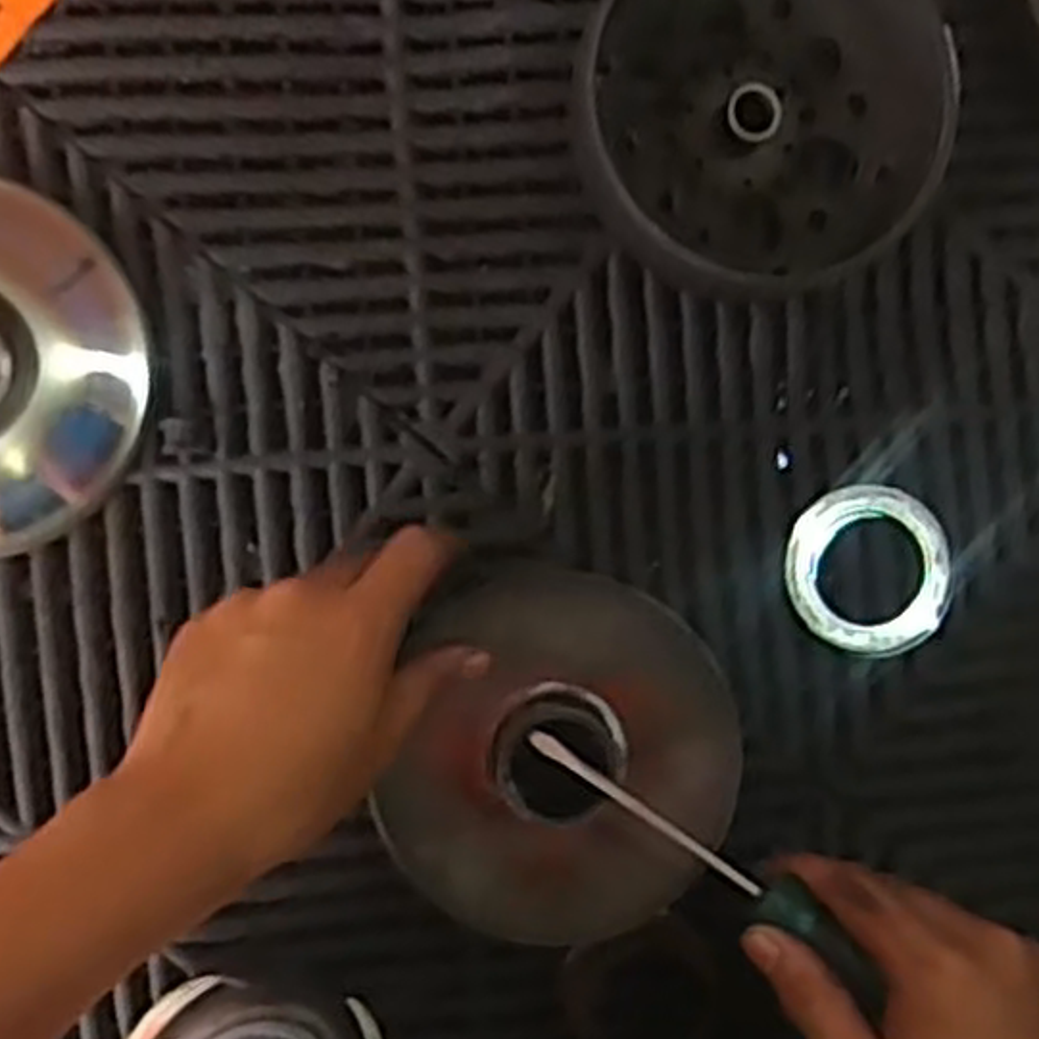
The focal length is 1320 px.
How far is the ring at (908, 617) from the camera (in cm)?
51.6
